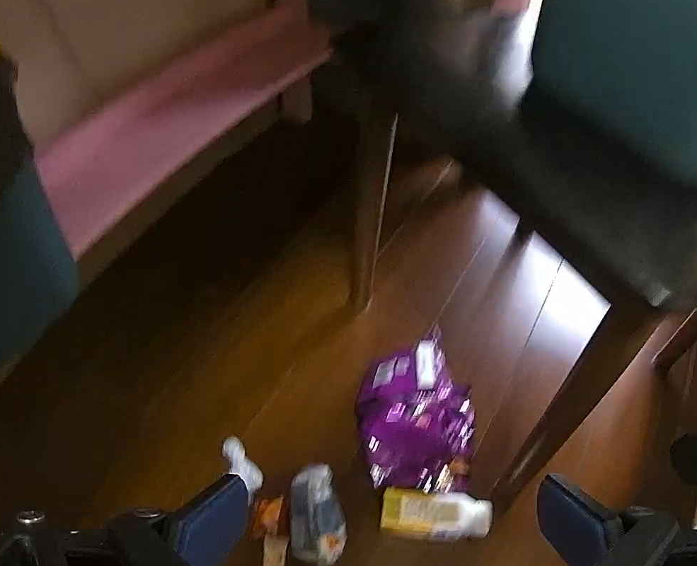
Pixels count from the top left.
* **the point at (83, 4) distance from lens (cm):** 61.3
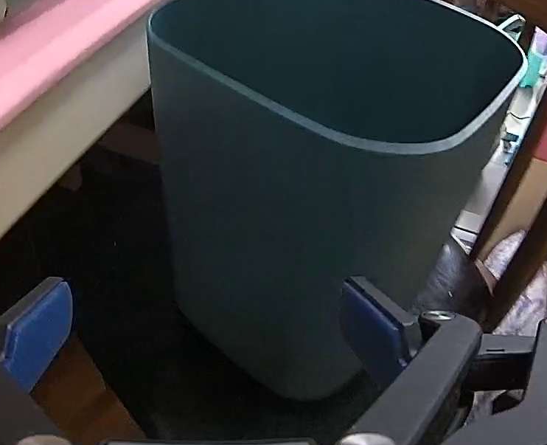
* **the point at (460, 266) distance from lens (cm):** 61.1
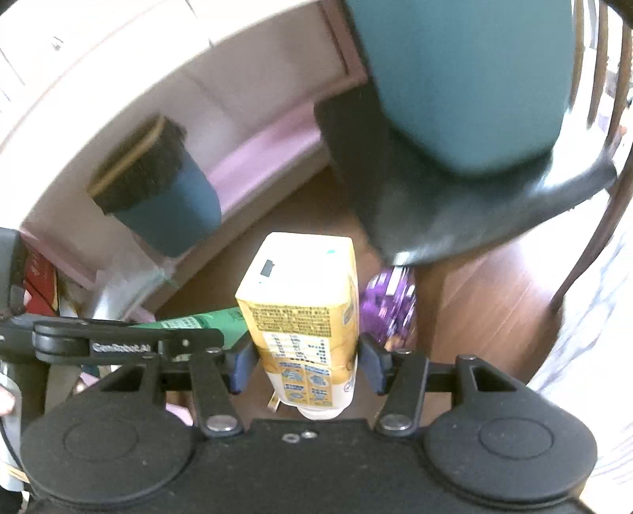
* **the point at (395, 297) distance from lens (cm):** 62.0
